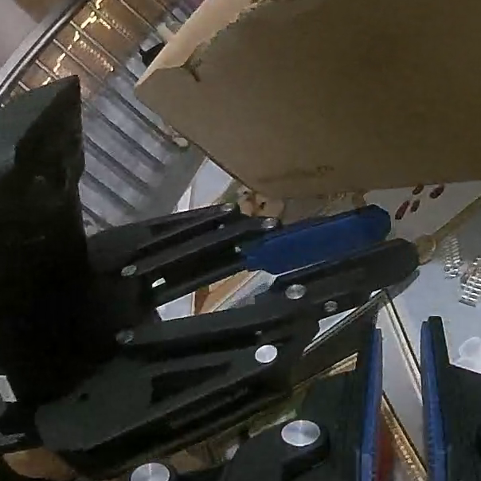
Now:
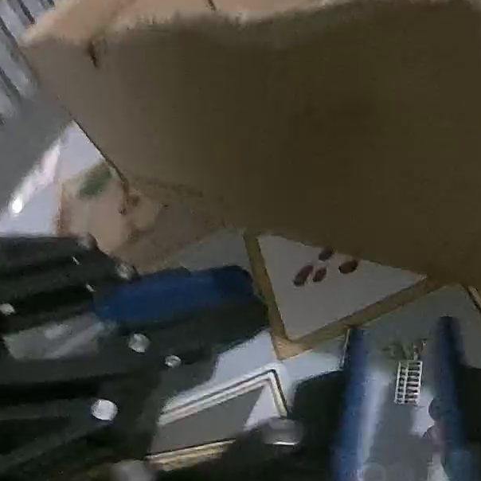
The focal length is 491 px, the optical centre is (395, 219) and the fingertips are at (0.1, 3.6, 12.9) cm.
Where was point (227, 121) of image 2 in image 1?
[303, 85]
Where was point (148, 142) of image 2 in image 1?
[257, 135]
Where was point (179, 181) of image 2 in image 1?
[290, 168]
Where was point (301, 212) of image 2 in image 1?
[386, 157]
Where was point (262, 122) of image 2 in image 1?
[326, 74]
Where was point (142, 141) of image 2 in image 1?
[253, 136]
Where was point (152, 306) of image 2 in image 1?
[300, 250]
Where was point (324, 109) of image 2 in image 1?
[361, 43]
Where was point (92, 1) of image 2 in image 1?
[184, 44]
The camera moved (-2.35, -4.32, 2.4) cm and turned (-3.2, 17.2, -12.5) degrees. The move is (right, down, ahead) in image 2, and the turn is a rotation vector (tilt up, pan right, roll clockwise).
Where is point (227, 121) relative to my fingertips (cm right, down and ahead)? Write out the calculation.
In image 1: (303, 85)
Lens distortion: significant, but it mostly cancels in the depth
With the camera's turn undone = (303, 85) rotated by (3.2, -17.2, 12.5) degrees = (174, 4)
Parallax in y = 4 - 121 = -117 px
Pixels from centre = 4 - 219 = -215 px
Depth = (focal length * move down - pixels from centre * move ahead) / parallax = (491 * (-4.32) - (-215) * 2.4) / (-117) = (-2121.12 - (-516)) / (-117) = -1605.12 / (-117) = 13.7 cm
Right of the camera ~ -5.0 cm
Down from the camera ~ -2.9 cm
Offset = (right, down, depth) - fingertips = (-5.0, -2.9, 13.7) - (0.1, 3.6, 12.9) = (-5.1, -6.5, 0.8) cm
Would closing now pinch that exact spot? no
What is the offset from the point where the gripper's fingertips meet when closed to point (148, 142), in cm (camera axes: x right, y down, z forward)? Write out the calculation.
In image 1: (257, 135)
Lens distortion: significant, but it mostly cancels in the depth
With the camera's turn undone = (257, 135) rotated by (3.2, -17.2, 12.5) degrees = (105, 43)
Parallax in y = 43 - 142 = -99 px
Pixels from centre = 43 - 219 = -176 px
Depth = (focal length * move down - pixels from centre * move ahead) / parallax = (491 * (-4.32) - (-176) * 2.4) / (-99) = (-2121.12 - (-422.4)) / (-99) = -1698.72 / (-99) = 17.2 cm
Right of the camera ~ -9.6 cm
Down from the camera ~ -3.0 cm
Offset = (right, down, depth) - fingertips = (-9.6, -3.0, 17.2) - (0.1, 3.6, 12.9) = (-9.7, -6.6, 4.3) cm
Would closing now pinch that exact spot? no
